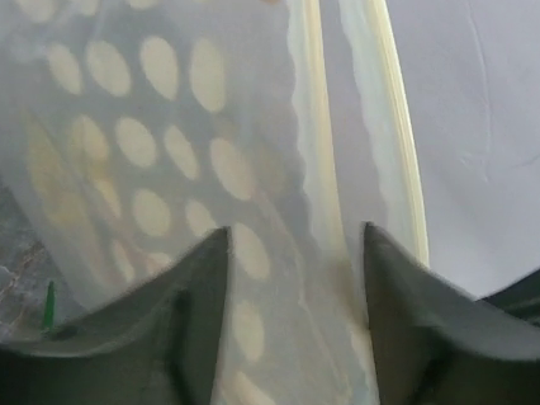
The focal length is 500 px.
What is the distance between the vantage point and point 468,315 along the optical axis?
8.2cm

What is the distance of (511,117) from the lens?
51.2cm

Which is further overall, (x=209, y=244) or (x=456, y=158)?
(x=456, y=158)

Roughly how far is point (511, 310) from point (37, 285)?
37.6 cm

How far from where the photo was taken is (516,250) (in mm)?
612

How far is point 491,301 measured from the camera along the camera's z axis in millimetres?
160

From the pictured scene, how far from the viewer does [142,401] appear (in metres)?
0.073

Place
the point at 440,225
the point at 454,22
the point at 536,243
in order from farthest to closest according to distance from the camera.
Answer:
the point at 440,225 > the point at 536,243 > the point at 454,22

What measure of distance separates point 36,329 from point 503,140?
1.610 feet

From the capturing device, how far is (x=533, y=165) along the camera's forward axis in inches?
20.96

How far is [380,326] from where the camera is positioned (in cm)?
11.4

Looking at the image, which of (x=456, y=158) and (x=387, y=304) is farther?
(x=456, y=158)

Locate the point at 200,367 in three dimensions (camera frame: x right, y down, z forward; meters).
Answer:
(-0.015, 0.036, 0.111)

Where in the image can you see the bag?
(142, 125)

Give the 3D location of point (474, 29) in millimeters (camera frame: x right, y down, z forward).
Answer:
(206, -173, 478)

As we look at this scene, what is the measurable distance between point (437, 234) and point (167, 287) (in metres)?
0.612

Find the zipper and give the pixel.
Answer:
[375, 86]

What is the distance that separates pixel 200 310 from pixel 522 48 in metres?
0.476

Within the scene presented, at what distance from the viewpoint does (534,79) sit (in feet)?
1.564
